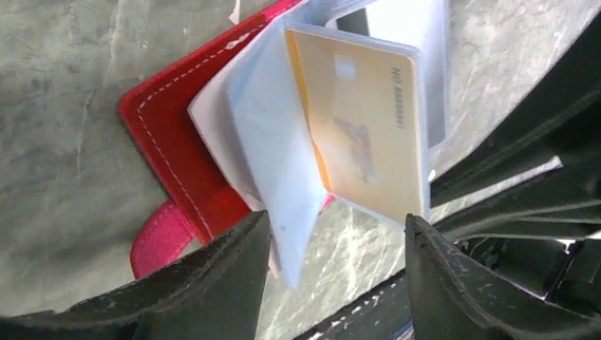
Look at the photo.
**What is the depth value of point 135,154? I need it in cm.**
~14.9 cm

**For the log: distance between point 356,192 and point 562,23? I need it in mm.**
~327 mm

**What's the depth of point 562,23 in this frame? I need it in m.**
~0.397 m

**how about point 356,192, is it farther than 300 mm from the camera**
no

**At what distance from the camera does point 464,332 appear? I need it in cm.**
~7.1 cm

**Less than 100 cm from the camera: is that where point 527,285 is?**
yes

